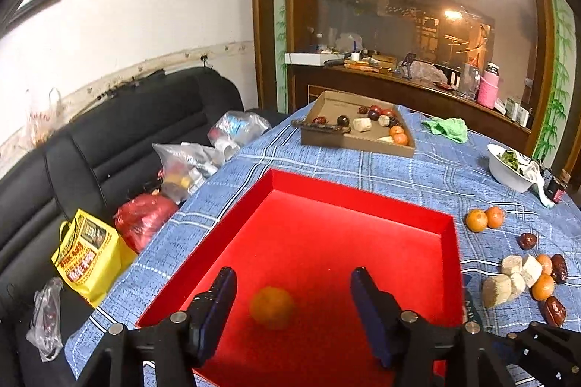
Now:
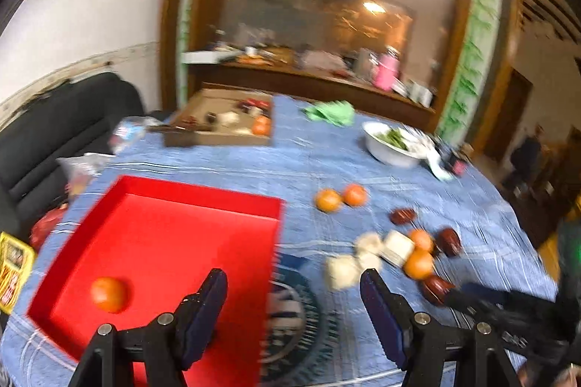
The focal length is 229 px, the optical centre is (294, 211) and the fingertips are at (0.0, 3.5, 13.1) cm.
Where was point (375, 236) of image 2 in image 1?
[520, 259]
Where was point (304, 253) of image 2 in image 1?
[466, 270]
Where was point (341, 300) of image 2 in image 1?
[494, 316]
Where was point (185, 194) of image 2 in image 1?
[345, 197]
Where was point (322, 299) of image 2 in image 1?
[481, 315]
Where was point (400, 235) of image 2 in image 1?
[533, 258]
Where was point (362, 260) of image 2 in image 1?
[514, 280]
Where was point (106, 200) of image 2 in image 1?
[250, 194]
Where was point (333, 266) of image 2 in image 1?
[497, 284]
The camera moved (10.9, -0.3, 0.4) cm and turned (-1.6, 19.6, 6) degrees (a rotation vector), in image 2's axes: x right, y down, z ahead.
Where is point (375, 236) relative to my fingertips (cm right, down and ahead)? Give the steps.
Match in image 1: (520, 259)
Lens distortion: too large to triangulate
Depth: about 24.9 cm
Right of the camera: about 9.3 cm
Down from the camera: about 2.9 cm
From the fingertips = (right, down, depth) - fingertips = (9.3, 2.9, 24.9) - (0.0, 3.5, 13.1) = (9.3, -0.6, 11.8) cm
Between the fingers? no
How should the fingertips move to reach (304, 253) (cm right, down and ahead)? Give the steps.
Match in image 1: (466, 270)
Lens distortion: too large to triangulate
Depth: about 25.0 cm
Right of the camera = (x - centre x) * depth / focal length = (304 - 294) * 25.0 / 229 = 1.1 cm
Down from the camera = (y - centre y) * depth / focal length = (253 - 211) * 25.0 / 229 = 4.6 cm
From the fingertips = (right, down, depth) - fingertips = (1.1, 4.6, 25.0) - (0.0, 3.5, 13.1) = (1.1, 1.1, 11.9) cm
Between the fingers? no
